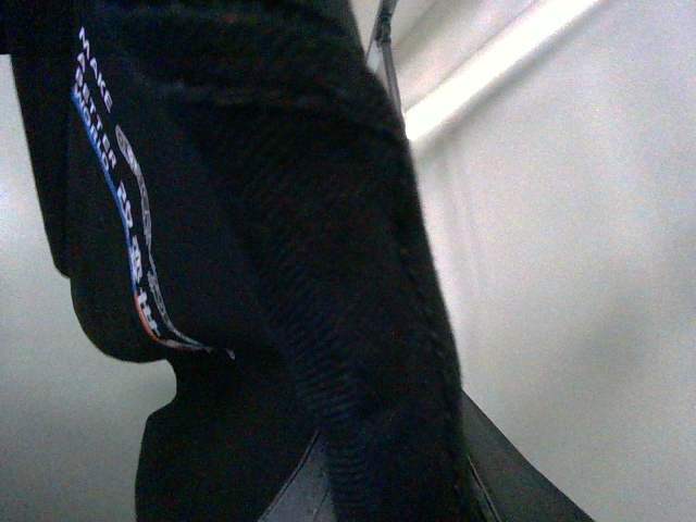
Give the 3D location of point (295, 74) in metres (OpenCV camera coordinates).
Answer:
(-0.008, -0.027, 0.061)

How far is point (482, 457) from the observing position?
0.068 m

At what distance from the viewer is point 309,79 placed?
6.1cm

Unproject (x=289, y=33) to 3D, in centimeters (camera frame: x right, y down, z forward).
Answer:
(-0.8, -3.4, 6.2)

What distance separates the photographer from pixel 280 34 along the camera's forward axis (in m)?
0.062

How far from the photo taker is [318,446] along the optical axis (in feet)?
0.232

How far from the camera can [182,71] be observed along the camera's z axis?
62 millimetres

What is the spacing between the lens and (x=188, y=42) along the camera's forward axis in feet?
0.206

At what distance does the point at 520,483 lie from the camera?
6.3 cm

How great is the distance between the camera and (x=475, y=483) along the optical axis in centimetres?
6.4

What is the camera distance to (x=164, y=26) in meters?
0.064
